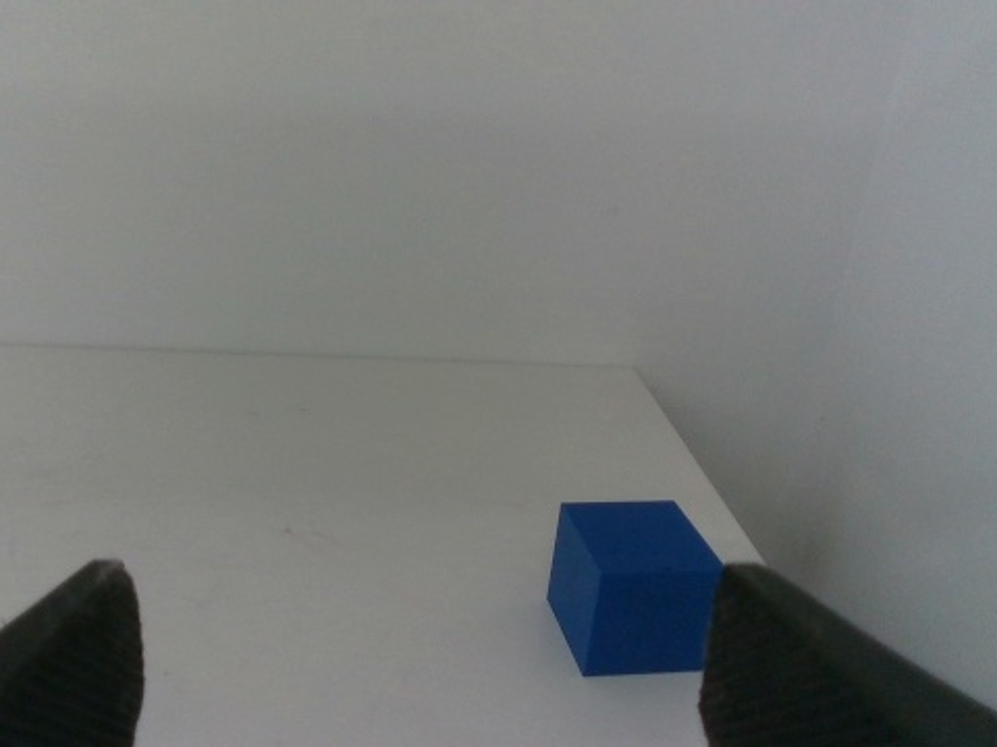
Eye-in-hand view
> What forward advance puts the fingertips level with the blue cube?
about 21.0 cm
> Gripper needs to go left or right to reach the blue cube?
right
